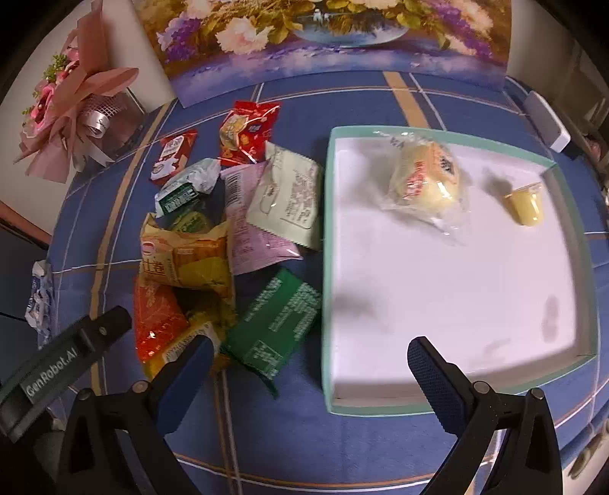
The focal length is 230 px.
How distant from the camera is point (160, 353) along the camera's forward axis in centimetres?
14.8

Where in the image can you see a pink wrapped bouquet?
(72, 102)

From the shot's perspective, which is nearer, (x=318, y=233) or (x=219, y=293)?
(x=219, y=293)

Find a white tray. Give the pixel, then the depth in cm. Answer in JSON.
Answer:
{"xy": [444, 292], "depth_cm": 15.8}

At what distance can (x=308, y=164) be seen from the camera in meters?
0.19

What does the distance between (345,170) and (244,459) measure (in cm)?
27.5

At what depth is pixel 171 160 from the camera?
0.751ft

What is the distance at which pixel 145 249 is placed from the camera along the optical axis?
0.14 metres

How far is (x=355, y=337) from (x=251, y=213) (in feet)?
0.38

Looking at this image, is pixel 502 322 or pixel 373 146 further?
pixel 373 146

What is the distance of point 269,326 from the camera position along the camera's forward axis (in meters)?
0.15

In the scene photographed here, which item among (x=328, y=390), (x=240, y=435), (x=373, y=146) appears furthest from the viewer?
(x=373, y=146)

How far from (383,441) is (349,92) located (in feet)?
1.24

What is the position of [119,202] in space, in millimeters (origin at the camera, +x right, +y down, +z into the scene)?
(-295, -102, 268)

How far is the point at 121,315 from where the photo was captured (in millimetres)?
113

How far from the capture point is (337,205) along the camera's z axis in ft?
0.63

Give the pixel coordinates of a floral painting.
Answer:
(327, 34)

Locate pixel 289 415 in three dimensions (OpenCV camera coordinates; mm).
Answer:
(-14, 113, 154)

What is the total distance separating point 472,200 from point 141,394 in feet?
0.86

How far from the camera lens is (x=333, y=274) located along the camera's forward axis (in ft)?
0.55
